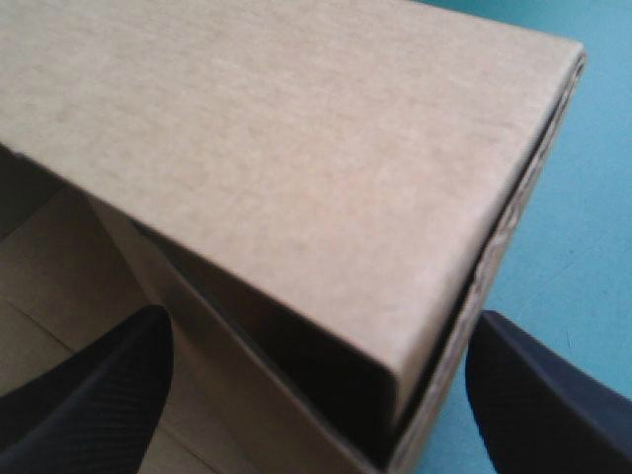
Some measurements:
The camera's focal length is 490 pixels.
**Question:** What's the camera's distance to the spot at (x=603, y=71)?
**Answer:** 36.0 cm.

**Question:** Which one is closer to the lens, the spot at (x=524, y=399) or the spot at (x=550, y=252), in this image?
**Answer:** The spot at (x=524, y=399).

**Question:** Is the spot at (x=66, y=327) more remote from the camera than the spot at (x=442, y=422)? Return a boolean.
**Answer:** True

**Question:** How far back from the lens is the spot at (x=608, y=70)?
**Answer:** 36.0 cm.

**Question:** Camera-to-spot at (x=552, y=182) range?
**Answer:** 30.8 cm.

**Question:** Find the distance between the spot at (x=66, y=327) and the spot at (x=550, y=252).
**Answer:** 27.9 cm.

